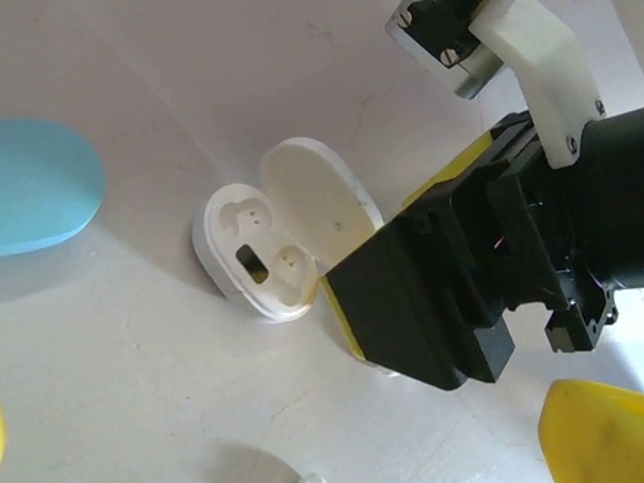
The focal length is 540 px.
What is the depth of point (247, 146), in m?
0.246
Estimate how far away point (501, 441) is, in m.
0.283
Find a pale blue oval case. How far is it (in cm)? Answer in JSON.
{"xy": [6, 185], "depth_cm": 16.1}
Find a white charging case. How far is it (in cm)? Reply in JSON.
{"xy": [258, 240], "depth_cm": 22.2}
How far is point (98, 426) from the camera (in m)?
0.180
